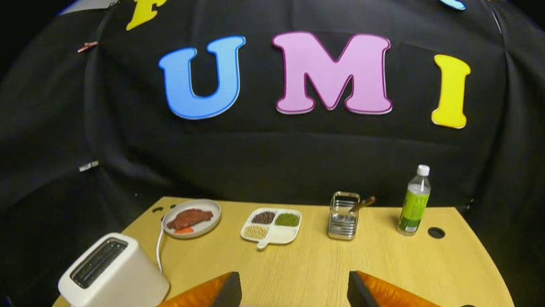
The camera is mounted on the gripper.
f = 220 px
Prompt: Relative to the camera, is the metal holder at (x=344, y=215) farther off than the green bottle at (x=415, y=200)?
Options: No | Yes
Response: Yes

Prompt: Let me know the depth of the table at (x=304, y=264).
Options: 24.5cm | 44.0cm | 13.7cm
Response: 44.0cm

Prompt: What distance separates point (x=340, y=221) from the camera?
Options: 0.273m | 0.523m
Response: 0.523m

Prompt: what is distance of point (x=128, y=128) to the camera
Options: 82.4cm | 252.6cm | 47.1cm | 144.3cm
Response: 82.4cm

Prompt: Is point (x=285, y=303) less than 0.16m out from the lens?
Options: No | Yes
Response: No

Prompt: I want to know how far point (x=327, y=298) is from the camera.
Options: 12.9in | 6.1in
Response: 12.9in

